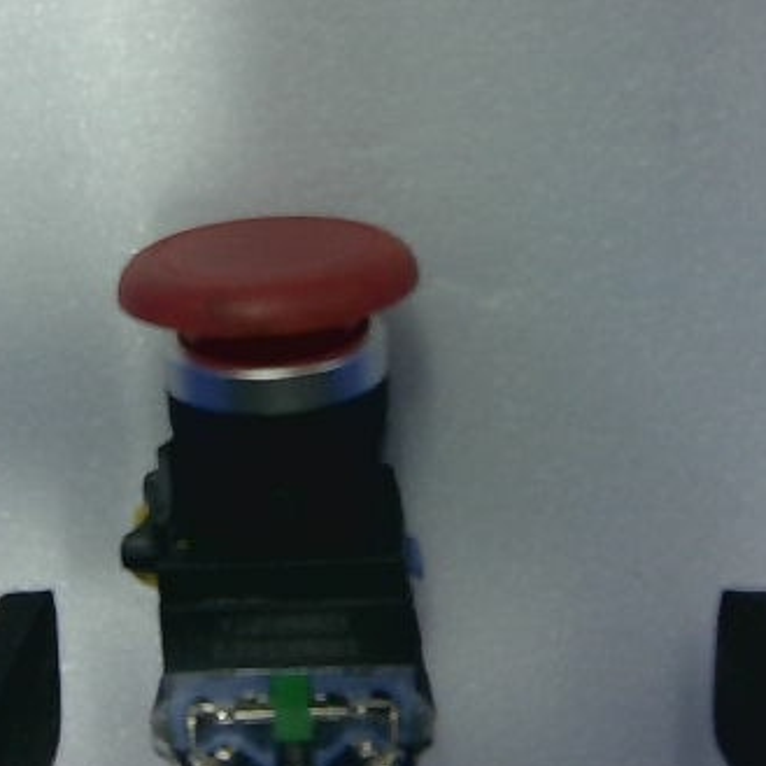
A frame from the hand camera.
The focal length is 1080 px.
### How much left-right adjustment before the fingers are lined up with the red button? Reply in plain English.
Best guess: 2 centimeters left.

